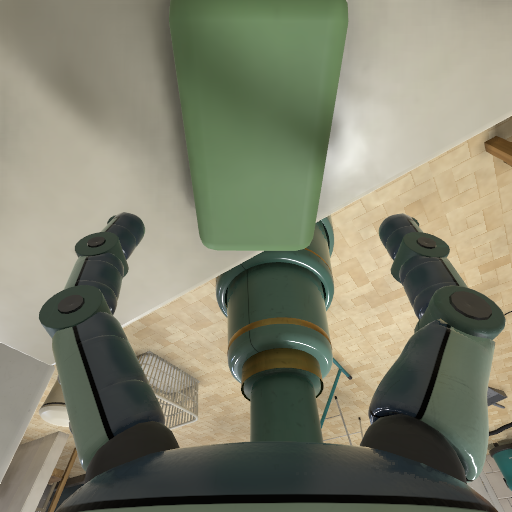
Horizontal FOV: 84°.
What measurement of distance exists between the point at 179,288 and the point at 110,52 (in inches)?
4.76

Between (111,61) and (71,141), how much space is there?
0.039m

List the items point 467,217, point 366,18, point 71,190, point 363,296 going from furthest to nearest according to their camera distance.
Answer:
point 363,296 > point 467,217 > point 71,190 > point 366,18

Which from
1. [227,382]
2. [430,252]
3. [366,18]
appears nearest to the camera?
[430,252]

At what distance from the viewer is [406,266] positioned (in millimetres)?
73

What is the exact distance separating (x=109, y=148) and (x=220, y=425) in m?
2.874

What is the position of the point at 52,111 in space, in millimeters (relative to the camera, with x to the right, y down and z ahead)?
(-82, -58, 115)

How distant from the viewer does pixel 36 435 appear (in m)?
2.646

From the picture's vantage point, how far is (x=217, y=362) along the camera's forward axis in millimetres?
1884

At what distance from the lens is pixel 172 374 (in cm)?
184.4

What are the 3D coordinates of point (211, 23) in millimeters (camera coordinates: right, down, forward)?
(-12, -62, 76)

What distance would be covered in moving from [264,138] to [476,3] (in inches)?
3.31

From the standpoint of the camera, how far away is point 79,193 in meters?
0.138

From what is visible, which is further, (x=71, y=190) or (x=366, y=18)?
(x=71, y=190)

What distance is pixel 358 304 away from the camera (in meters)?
1.533

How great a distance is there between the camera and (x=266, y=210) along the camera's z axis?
11.2 centimetres

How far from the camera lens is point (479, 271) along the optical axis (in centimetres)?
138.8

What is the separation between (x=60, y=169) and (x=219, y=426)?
2.885 metres

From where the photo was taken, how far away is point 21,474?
2462mm

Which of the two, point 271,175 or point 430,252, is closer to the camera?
point 430,252

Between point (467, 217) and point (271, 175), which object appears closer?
point (271, 175)

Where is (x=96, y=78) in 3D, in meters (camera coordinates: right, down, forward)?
(-0.061, -0.067, 0.108)

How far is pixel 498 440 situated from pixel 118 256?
4074 millimetres
